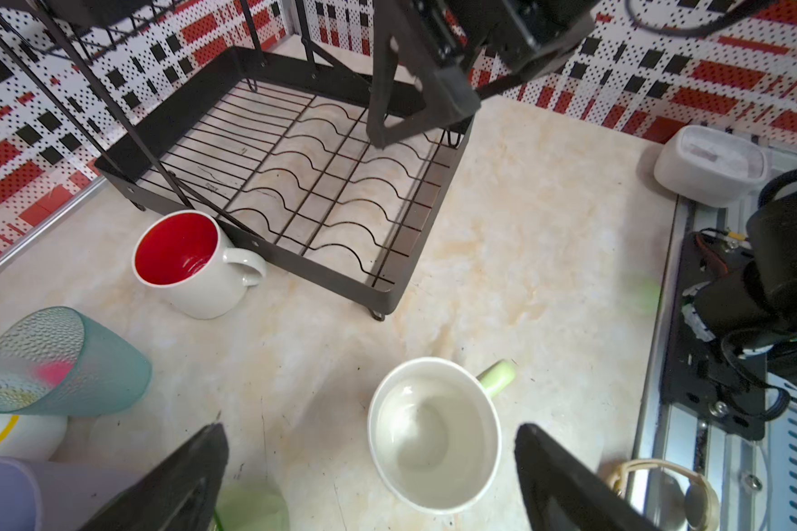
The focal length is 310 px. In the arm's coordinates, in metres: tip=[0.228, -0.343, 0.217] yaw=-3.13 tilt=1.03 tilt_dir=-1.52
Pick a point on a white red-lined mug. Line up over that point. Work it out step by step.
White red-lined mug: at (186, 261)
Where the gripper would land: (379, 455)
Gap right in the image ≈ -0.216 m
Gap up in the image ≈ 0.183 m
Image right, in the arm's axes = (cos(yaw), sin(yaw)) = (cos(-3.13), sin(-3.13)) = (-1.000, -0.012)
Image up, in the arm's axes = (-sin(yaw), cos(yaw)) = (0.012, -1.000)
Move = gap right × image right + gap up × image up = -0.216 × (-1.000, -0.012) + 0.183 × (0.012, -1.000) = (0.218, -0.180) m
Goal = tip + move = (0.228, -0.343) + (0.218, -0.180) = (0.446, -0.523) m
Distance to move = √(0.218² + (-0.180)²) = 0.283 m
Lined up already (within 0.02 m)? 0.283 ≥ 0.02, so no
